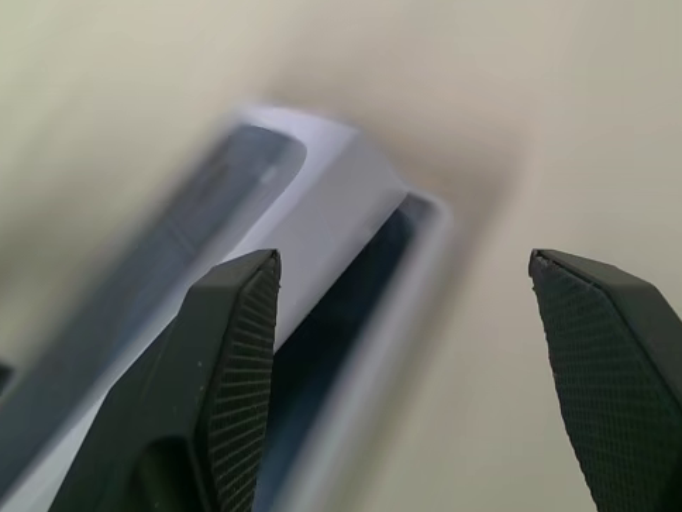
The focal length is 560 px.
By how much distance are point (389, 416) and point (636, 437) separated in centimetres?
9.0

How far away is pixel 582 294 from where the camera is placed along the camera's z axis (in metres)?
0.080

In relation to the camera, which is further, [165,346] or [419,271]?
[419,271]

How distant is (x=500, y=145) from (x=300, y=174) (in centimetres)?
6.7

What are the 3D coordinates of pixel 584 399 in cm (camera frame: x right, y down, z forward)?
(3.5, 2.1, 8.1)

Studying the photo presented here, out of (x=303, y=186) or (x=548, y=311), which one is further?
(x=303, y=186)

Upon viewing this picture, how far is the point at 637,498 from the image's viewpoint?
2.63 inches

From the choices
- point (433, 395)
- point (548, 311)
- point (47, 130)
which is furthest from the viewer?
point (47, 130)

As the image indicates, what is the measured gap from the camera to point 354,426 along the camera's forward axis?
0.155m

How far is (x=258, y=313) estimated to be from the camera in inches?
3.28

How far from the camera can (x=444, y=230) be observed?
0.556 feet

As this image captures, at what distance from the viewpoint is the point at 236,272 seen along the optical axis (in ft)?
0.278

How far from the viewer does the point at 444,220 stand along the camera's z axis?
0.171m

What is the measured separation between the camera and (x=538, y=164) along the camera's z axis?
16.9cm

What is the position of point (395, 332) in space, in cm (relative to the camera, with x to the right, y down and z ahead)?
(1.6, 2.2, 16.1)

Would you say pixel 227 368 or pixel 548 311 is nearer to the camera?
pixel 227 368

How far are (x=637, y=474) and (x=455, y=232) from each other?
107 millimetres

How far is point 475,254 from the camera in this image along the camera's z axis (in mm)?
163

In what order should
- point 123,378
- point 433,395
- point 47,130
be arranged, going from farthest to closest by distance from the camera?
point 47,130 > point 433,395 > point 123,378

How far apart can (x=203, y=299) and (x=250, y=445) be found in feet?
0.066

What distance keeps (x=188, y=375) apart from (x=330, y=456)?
0.100 meters

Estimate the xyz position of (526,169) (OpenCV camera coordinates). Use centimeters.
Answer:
(5.8, -2.7, 17.0)
